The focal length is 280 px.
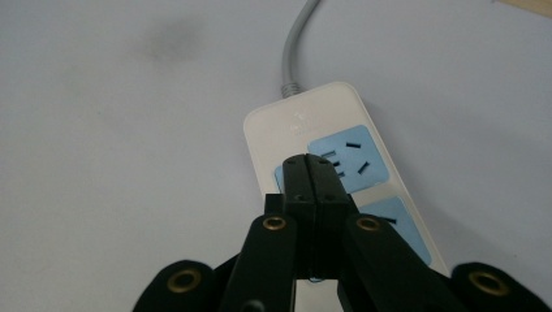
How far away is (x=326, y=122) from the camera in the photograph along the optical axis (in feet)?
0.522

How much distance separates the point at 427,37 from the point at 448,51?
1.8 centimetres

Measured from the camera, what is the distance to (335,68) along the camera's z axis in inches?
8.08

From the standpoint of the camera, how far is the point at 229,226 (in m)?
0.174

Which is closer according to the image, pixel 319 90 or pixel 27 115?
pixel 319 90

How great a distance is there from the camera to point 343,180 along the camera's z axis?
5.70 inches

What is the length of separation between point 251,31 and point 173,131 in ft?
0.338

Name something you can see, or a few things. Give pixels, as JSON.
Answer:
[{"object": "strip", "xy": [339, 161]}]

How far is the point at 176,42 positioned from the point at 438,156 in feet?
0.718

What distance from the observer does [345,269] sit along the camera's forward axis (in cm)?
7.2

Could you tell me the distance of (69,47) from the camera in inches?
10.31

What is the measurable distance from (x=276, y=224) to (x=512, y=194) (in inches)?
6.10

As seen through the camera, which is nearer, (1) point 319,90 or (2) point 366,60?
(1) point 319,90

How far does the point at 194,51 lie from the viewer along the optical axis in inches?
9.16

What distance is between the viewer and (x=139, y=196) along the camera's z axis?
0.631 feet

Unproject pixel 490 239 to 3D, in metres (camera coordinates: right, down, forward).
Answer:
(0.115, 0.045, 0.150)

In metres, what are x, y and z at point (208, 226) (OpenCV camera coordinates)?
(-0.041, 0.044, 0.176)

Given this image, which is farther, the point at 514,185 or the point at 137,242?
the point at 137,242
